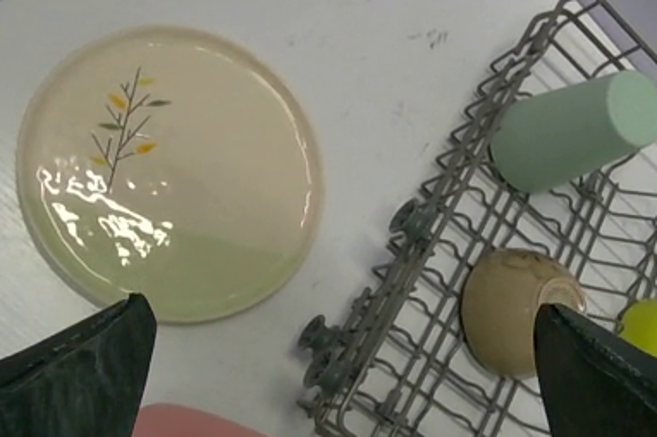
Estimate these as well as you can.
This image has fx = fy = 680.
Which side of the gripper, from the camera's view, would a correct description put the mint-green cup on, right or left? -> right
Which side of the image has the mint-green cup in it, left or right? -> right
